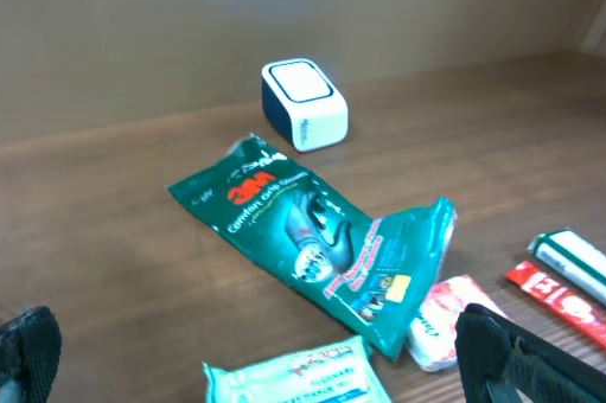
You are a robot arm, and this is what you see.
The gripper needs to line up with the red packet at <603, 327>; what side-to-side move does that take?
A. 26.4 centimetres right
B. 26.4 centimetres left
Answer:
A.
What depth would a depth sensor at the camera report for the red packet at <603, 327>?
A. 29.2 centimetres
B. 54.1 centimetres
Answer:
A.
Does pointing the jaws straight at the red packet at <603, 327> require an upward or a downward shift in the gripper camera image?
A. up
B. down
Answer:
B.
